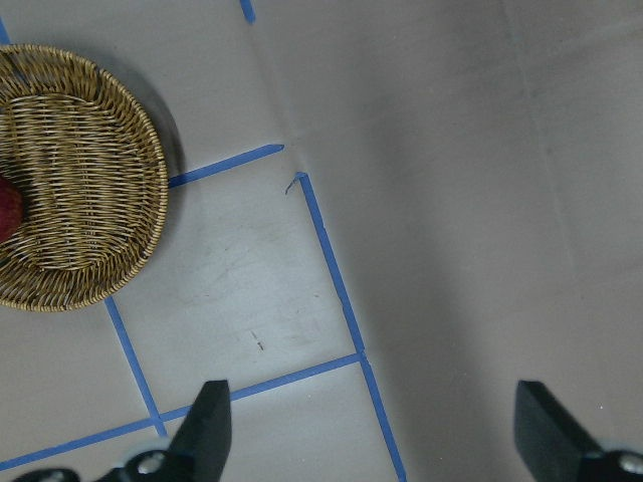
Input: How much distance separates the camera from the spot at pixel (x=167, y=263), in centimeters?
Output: 49.0 cm
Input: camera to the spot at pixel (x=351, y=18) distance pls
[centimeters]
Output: 44.7 cm
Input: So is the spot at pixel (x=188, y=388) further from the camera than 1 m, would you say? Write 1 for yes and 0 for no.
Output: 0
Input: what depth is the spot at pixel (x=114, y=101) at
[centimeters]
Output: 44.2 cm
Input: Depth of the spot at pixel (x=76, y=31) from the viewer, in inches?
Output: 17.6 in
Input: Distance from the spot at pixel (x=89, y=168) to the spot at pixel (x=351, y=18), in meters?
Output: 0.295 m
